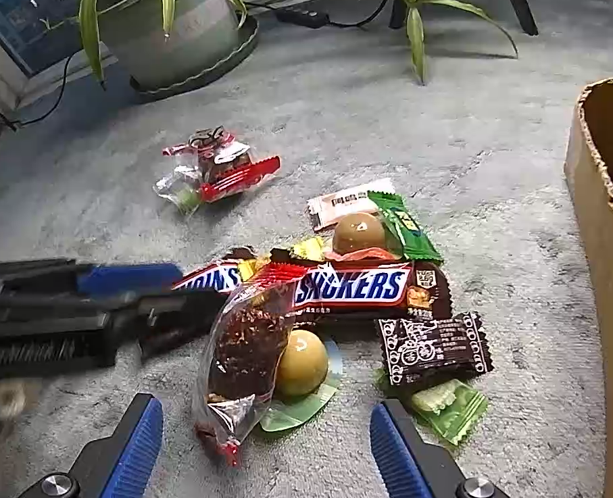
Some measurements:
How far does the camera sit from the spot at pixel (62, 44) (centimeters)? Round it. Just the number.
57
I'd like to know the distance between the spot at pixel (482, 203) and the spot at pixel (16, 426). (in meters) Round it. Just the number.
0.32
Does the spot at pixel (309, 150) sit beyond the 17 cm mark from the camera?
yes
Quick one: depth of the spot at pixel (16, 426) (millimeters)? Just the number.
212
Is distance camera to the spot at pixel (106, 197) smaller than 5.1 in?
no
